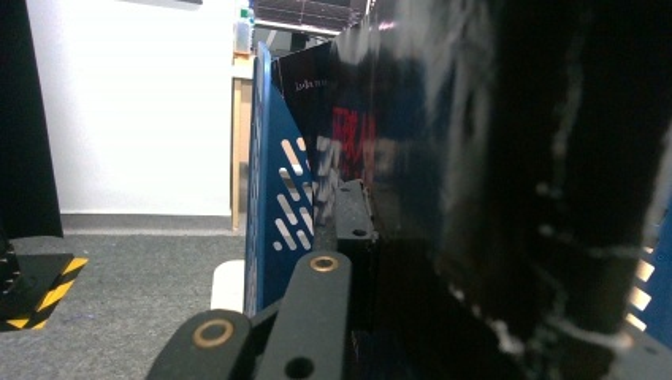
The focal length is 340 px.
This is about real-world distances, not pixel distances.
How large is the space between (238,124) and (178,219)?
1.643ft

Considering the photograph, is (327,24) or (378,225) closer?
(378,225)

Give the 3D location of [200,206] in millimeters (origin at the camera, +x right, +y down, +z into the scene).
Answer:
(-591, 76, 1509)

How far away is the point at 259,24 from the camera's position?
1622mm

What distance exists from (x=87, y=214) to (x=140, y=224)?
0.194m

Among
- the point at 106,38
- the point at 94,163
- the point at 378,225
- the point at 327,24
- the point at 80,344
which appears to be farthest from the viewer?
the point at 327,24

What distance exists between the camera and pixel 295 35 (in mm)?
1753

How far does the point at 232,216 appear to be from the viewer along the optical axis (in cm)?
156.7

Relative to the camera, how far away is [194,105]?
132.3 cm

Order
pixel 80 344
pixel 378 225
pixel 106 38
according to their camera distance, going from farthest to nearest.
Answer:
1. pixel 106 38
2. pixel 80 344
3. pixel 378 225

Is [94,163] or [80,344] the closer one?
[80,344]

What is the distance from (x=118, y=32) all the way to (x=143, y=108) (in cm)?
26.2

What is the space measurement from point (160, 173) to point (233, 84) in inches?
18.61

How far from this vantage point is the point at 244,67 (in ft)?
4.307

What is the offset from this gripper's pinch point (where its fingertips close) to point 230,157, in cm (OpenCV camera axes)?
(-45.3, -14.2, 134.4)

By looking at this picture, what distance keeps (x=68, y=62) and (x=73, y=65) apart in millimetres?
15

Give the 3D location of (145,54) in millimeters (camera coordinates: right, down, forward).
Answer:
(-673, -479, 1208)

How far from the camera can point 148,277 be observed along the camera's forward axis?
122.3 centimetres

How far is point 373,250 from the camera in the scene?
0.283 ft

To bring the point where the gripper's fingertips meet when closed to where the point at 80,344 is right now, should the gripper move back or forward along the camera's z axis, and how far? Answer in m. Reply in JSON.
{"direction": "forward", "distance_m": 0.841}

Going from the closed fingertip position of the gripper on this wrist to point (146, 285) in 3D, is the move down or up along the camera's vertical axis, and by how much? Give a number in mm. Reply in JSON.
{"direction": "down", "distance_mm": 329}

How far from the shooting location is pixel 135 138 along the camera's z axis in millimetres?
1318

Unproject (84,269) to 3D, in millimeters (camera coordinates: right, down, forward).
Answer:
(-888, 287, 1209)

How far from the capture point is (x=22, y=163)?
1.080m

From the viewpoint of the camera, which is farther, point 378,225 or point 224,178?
point 224,178

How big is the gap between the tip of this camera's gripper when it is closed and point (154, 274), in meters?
1.342

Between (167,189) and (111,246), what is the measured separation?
301mm
